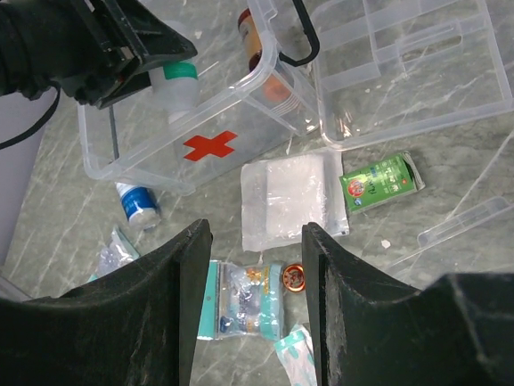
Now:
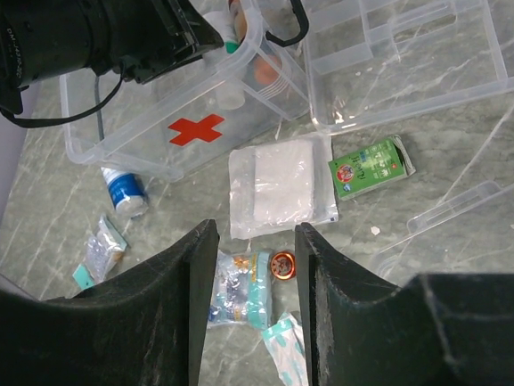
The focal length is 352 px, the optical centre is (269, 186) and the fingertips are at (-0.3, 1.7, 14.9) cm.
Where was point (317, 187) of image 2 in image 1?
[328, 201]
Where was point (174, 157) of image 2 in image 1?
[185, 171]
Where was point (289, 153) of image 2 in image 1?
[301, 168]
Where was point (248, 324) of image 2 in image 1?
[260, 335]
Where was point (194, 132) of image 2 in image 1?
[208, 148]
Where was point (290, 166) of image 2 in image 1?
[302, 180]
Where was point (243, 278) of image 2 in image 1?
[255, 290]
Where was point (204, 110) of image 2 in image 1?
[218, 127]
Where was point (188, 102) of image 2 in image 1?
[205, 120]
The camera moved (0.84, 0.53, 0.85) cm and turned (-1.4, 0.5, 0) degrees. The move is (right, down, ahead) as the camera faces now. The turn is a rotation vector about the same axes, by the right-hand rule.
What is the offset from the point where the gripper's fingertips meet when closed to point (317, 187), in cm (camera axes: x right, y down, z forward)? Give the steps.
In image 1: (328, 201)
Lens distortion: small
Corrected for the turn = (328, 201) rotated by (1.4, -0.5, 0) degrees = (325, 192)
Parallax in x = 325 - 317 = 8 px, too small to triangulate
Depth by eye ≈ 31.6 cm
Right of the camera = (x - centre x) * depth / focal length = (317 - 269) * 31.6 / 352 = 4.3 cm
Down from the camera = (y - centre y) * depth / focal length = (187 - 186) * 31.6 / 352 = 0.1 cm
Offset = (right, down, depth) - fingertips = (4.3, 0.1, 31.6) - (-0.3, 1.7, 14.9) = (4.6, -1.6, 16.7) cm
Would closing now pinch that exact spot? no
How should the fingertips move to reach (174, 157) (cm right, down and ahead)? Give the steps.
In image 1: (185, 171)
Lens distortion: small
Corrected for the turn = (185, 171) rotated by (1.4, -0.5, 0) degrees = (182, 162)
Parallax in x = 182 - 174 = 8 px, too small to triangulate
Depth by eye ≈ 35.9 cm
Right of the camera = (x - centre x) * depth / focal length = (174 - 269) * 35.9 / 352 = -9.7 cm
Down from the camera = (y - centre y) * depth / focal length = (157 - 186) * 35.9 / 352 = -3.0 cm
Offset = (right, down, depth) - fingertips = (-9.7, -3.0, 35.9) - (-0.3, 1.7, 14.9) = (-9.4, -4.7, 21.0) cm
Would closing now pinch that exact spot? no
